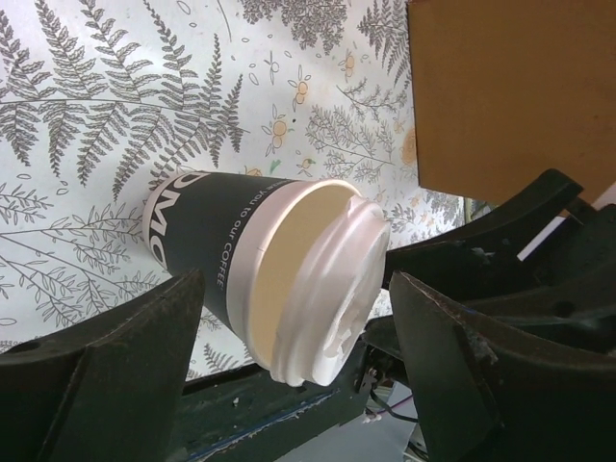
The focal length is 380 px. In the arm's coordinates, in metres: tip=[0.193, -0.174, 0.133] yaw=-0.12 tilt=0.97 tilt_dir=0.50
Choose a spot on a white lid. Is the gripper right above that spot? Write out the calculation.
White lid: pixel (334, 293)
Where the gripper would land: (297, 280)
Gap right in the image ≈ -0.003 m
Gap up in the image ≈ 0.004 m
Image right, in the arm's axes = (cos(yaw), sin(yaw)) = (cos(-0.12), sin(-0.12)) = (0.993, -0.120)
Image up, in the arm's axes = (-sin(yaw), cos(yaw)) = (0.120, 0.993)
Move = gap right × image right + gap up × image up = -0.003 × (0.993, -0.120) + 0.004 × (0.120, 0.993) = (-0.002, 0.004) m
Target = tip + move = (0.193, -0.174) + (-0.002, 0.004) = (0.191, -0.170) m
Distance to move = √((-0.002)² + 0.004²) = 0.004 m
Lined up (within 0.02 m)? 0.004 < 0.02, so yes
